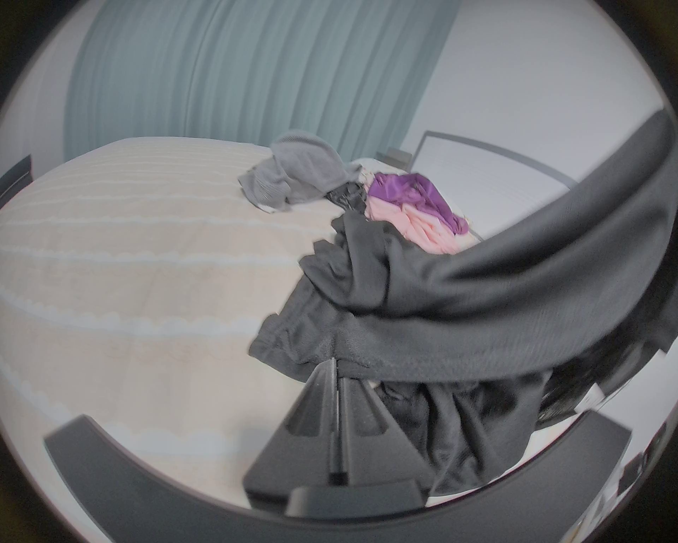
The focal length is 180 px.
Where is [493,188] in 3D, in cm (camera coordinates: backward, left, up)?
(-63.8, -71.5, 37.9)

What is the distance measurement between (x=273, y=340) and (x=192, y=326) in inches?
2.36

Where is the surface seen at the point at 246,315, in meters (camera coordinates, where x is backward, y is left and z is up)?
(-0.130, 0.071, -0.034)

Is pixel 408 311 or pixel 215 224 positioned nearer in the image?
pixel 408 311

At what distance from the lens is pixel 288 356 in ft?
0.37

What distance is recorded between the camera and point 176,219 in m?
0.18

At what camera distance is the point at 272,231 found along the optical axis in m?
0.23

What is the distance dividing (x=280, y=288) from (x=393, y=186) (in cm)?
32.8

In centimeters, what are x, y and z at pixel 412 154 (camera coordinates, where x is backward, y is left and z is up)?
(-121.6, -57.4, 90.6)

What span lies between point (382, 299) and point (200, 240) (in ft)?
0.64

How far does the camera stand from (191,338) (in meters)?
0.10

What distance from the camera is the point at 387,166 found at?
3.244ft

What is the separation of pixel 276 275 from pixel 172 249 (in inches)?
4.51

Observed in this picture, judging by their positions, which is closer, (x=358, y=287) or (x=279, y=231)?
(x=358, y=287)

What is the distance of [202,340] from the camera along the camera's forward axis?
0.10 m

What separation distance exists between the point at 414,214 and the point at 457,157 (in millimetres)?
870

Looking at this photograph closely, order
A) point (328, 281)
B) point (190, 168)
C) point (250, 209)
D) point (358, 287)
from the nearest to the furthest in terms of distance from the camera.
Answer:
point (358, 287) < point (328, 281) < point (250, 209) < point (190, 168)

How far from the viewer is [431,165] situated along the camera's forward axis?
987 mm

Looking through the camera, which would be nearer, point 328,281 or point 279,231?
point 328,281

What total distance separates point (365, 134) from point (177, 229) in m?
1.60

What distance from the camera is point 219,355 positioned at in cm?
10.0

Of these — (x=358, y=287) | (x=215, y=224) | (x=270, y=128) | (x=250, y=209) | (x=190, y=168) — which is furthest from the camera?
(x=270, y=128)

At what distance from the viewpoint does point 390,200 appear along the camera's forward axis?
0.36 metres
